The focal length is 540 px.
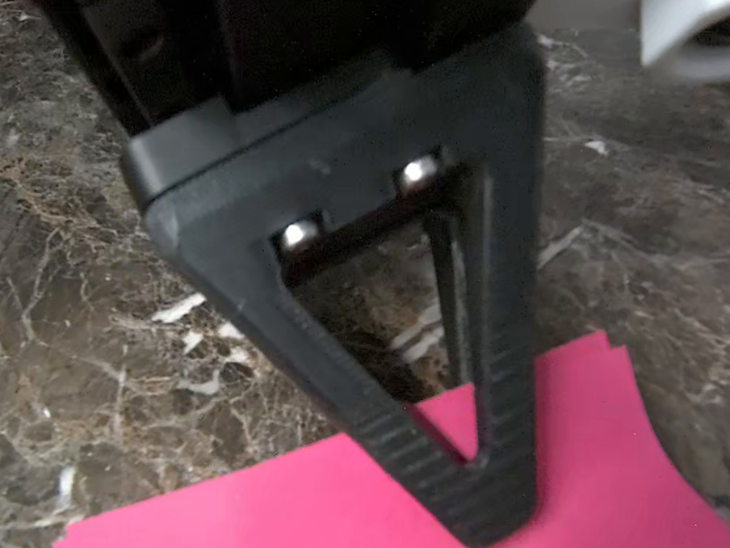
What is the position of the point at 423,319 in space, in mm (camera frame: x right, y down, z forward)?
(15, 13, 153)

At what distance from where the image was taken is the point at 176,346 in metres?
0.152

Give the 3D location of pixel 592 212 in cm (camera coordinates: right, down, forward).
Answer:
(6.8, -1.5, 18.0)

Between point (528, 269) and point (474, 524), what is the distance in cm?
4.3

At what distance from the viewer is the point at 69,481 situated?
4.81 inches

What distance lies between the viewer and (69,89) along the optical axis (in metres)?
0.273

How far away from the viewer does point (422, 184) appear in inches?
3.71

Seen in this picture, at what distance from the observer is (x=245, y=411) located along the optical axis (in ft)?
0.443

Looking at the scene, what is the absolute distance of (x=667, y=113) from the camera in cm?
21.3

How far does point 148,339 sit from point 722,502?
145mm

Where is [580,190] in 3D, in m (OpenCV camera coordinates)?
(0.067, -0.022, 0.187)

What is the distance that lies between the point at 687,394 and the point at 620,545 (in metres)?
0.045

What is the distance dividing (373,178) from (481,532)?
6.1 centimetres

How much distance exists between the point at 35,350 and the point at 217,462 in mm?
74

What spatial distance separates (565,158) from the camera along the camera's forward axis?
0.199m

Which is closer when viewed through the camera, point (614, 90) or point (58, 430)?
point (58, 430)

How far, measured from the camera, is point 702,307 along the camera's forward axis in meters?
0.150

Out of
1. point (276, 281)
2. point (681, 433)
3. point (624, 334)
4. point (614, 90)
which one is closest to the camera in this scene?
point (276, 281)

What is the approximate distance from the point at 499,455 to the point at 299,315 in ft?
0.141

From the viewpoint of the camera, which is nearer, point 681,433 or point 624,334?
point 681,433

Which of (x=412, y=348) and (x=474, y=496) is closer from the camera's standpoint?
(x=474, y=496)

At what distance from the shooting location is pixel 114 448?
129 mm

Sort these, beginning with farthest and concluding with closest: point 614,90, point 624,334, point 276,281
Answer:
point 614,90 → point 624,334 → point 276,281
